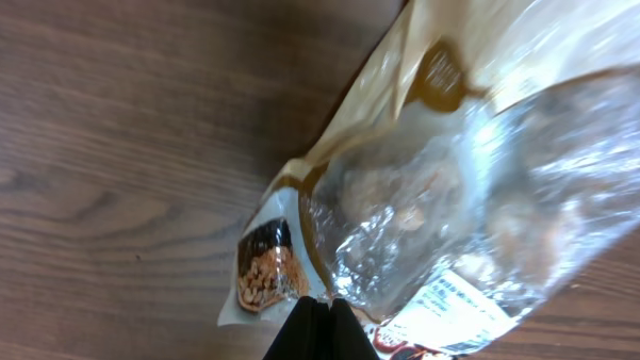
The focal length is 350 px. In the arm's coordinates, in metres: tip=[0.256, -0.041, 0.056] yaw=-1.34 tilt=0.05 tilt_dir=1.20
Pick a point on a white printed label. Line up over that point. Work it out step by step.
White printed label: at (450, 320)
Spot straight below the gripper: (322, 261)
Offset right in the image ~ 0.054 m
Offset up in the image ~ -0.038 m
Image right, in the arm's axes = (cos(yaw), sin(yaw)) = (cos(-1.34), sin(-1.34)) = (0.229, -0.973)
Image up, in the arm's axes = (-sin(yaw), cos(yaw)) = (0.973, 0.229)
Move = offset right * image right + offset up * image up = 0.054 * (0.229, -0.973) + (-0.038) * (0.973, 0.229) = (-0.025, -0.061) m
Target = tip + move = (0.256, -0.041) + (-0.025, -0.061) = (0.231, -0.102) m
Length of the move = sqrt((-0.025)**2 + (-0.061)**2) = 0.066 m
Lined up before moving (within 0.02 m)? 0.066 >= 0.02, so no
